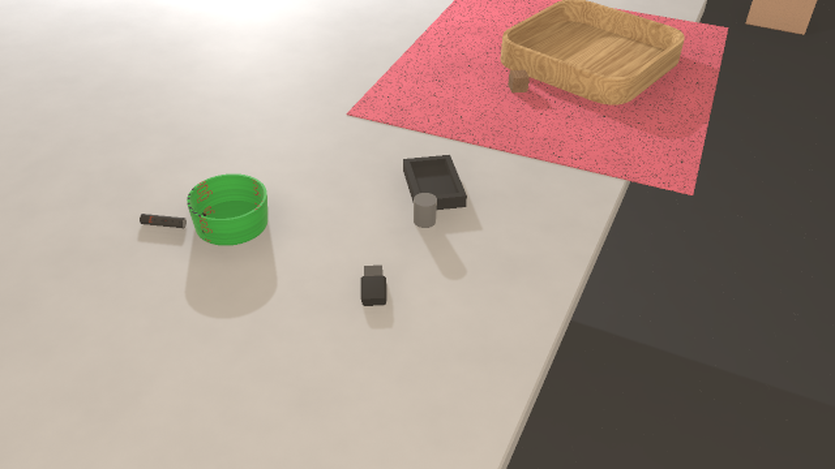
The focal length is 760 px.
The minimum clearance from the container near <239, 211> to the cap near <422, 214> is 0.144 metres.
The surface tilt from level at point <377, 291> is 2 degrees.
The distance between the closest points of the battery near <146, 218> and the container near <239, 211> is 0.007 metres.
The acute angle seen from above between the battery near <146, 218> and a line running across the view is 7 degrees.
